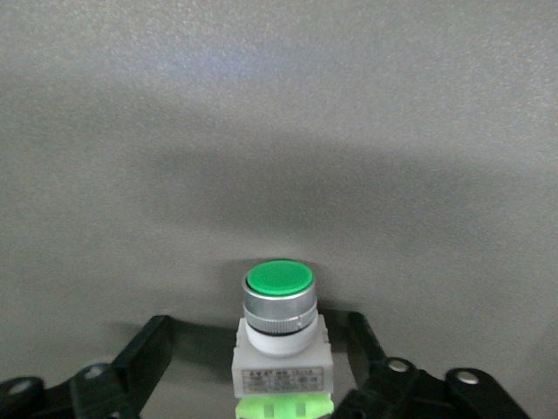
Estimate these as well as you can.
Is the point at (x=457, y=91) more in the foreground than the point at (x=387, y=326)? Return a boolean.

True

Next: the green button @ (x=276, y=340) or the point at (x=222, y=344), which is closer to the camera?

The green button @ (x=276, y=340).

Tell me how far into the scene the point at (x=498, y=248) sits, measured from the camera. Measure in cm.

Approx. 13.6cm.

Tell me the distance from the viewpoint to the point at (x=313, y=292). Measure in cm.

Approx. 12.3cm.

How much distance separates the camera from the point at (x=300, y=127)? Measure in cm.

Approx. 12.0cm.

